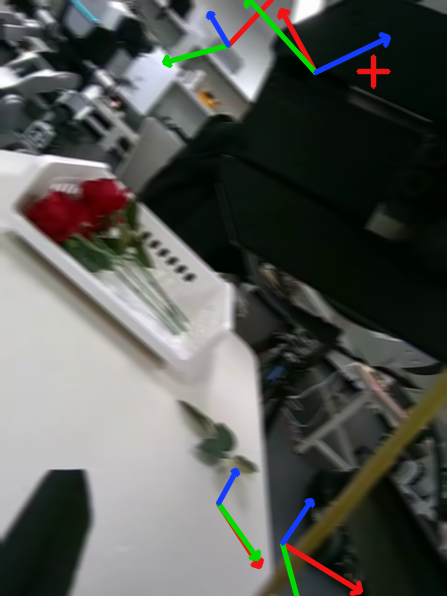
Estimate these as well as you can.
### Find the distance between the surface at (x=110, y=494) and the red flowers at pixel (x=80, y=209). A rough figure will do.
0.4 meters

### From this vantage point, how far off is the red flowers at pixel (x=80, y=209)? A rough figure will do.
0.6 meters

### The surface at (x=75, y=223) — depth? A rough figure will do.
0.5 meters

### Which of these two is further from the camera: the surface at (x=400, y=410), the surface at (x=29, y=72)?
The surface at (x=400, y=410)

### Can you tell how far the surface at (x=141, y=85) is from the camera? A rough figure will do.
2.5 meters

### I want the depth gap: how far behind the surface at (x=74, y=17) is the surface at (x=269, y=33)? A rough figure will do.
3.3 meters

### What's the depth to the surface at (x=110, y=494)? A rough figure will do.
0.3 meters

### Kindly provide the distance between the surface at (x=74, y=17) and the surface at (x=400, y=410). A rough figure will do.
2.9 meters

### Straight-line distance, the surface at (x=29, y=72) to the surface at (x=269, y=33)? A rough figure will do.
4.5 meters

